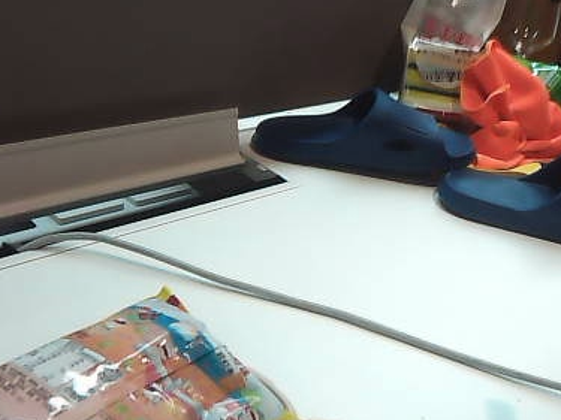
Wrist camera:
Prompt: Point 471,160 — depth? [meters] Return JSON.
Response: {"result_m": 0.852}

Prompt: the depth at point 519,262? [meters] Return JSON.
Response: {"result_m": 0.706}

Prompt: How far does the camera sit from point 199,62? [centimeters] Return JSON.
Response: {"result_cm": 81.2}

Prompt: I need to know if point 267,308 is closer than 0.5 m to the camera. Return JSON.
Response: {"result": false}

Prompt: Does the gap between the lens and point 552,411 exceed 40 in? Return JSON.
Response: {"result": false}

